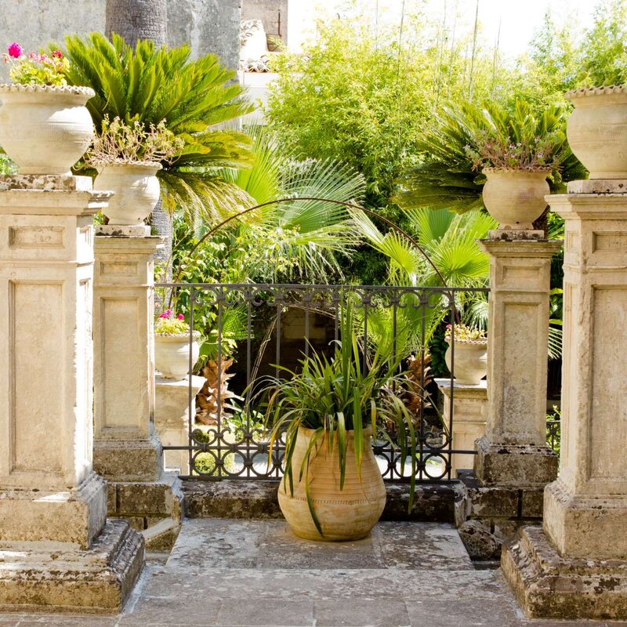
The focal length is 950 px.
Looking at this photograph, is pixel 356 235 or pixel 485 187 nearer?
pixel 485 187

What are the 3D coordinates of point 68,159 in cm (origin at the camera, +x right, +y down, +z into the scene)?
(-99, -62, 385)

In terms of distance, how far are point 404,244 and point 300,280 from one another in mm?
4011

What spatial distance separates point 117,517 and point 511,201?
278 cm

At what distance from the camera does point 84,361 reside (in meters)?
3.96

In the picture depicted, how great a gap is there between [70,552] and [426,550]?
6.28 feet

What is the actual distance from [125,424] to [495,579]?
2175mm

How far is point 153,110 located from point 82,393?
3.62m

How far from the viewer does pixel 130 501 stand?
5.21 metres

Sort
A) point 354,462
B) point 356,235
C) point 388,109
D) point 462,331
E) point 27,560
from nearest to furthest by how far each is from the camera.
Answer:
point 27,560 < point 354,462 < point 462,331 < point 356,235 < point 388,109

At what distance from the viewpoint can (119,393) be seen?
207 inches

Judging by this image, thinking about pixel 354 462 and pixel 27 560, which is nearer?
pixel 27 560

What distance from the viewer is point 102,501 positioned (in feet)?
13.6

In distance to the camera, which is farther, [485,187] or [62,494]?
[485,187]

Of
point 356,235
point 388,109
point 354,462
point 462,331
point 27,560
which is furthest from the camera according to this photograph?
point 388,109

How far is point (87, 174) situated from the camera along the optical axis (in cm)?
725

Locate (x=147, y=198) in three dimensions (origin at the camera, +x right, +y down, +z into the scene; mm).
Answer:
(-921, -638, 5293)

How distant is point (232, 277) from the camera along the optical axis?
38.1 feet

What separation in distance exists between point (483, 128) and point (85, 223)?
108 inches

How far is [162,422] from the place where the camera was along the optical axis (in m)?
7.74

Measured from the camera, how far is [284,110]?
18.2 metres

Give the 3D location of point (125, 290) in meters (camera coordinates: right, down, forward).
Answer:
(-1.02, -0.13, 5.19)

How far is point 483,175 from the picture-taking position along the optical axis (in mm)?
6055
